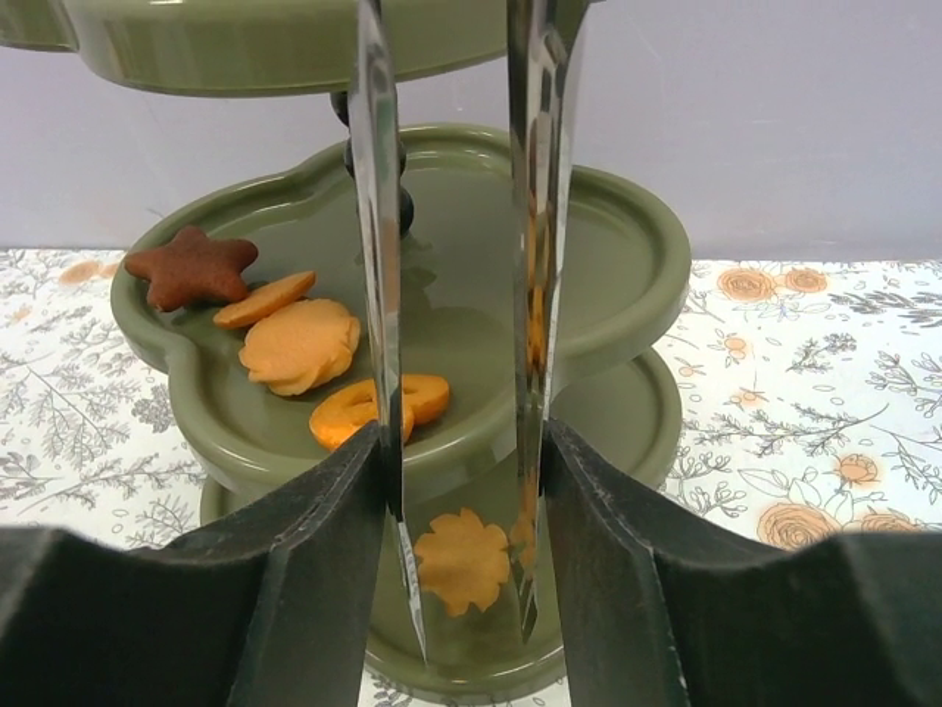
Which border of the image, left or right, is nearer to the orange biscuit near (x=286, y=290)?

left

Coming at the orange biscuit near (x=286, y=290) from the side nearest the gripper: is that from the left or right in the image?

right

